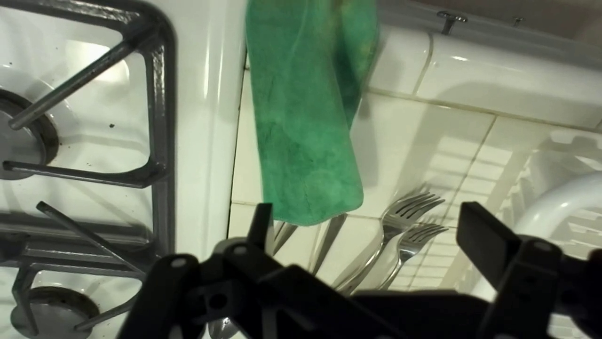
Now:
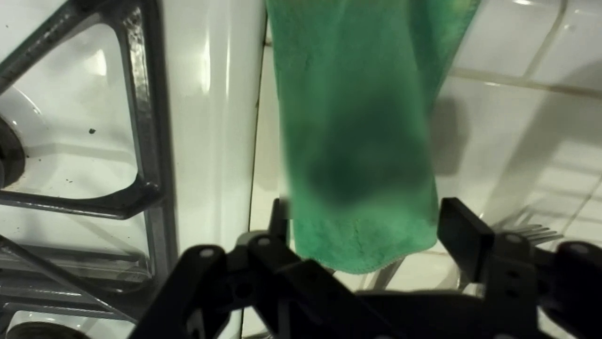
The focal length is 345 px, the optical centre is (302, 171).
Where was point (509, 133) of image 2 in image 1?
[407, 130]
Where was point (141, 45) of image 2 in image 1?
[162, 67]
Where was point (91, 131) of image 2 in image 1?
[111, 125]
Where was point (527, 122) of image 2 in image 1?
[418, 123]
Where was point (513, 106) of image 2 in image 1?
[408, 113]
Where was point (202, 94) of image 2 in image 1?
[201, 99]
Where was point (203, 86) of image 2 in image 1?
[202, 93]
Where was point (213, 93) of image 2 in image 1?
[209, 99]
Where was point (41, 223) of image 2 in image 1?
[62, 198]
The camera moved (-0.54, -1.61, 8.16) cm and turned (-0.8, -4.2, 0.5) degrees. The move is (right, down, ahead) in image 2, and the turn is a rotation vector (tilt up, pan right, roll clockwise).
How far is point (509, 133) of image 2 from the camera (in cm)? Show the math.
Match in image 1: (407, 130)
Lens distortion: small
Corrected for the turn = (407, 130) rotated by (0.8, 4.2, -0.5) degrees = (435, 123)
Disparity in x = 435 − 509 = -74 px
Pixels from centre = 435 − 302 = 133 px
Depth = (focal length × move right − pixels from centre × move ahead) / disparity = (345 × (-0.54) − 133 × 8.16) / (-74) = (-186.3 − 1085.28) / (-74) = -1271.58 / (-74) = 17.2 cm
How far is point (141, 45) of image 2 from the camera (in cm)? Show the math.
Match in image 1: (162, 67)
Lens distortion: small
Corrected for the turn = (162, 67) rotated by (0.8, 4.2, -0.5) degrees = (189, 66)
Disparity in x = 189 − 141 = 48 px
Pixels from centre = 189 − 302 = -113 px
Depth = (focal length × move right − pixels from centre × move ahead) / disparity = (345 × (-0.54) − (-113) × 8.16) / 48 = (-186.3 − (-922.08)) / 48 = 735.78 / 48 = 15.3 cm
